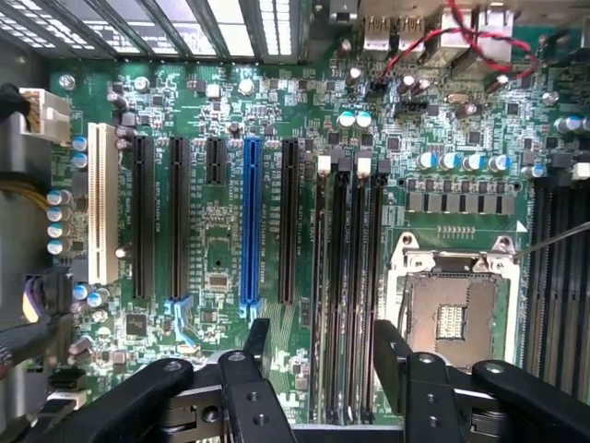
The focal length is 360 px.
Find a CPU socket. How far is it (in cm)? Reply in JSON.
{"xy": [452, 315], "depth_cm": 20.9}
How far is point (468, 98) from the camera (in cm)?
20.2
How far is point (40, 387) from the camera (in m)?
0.205
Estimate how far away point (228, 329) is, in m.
0.211
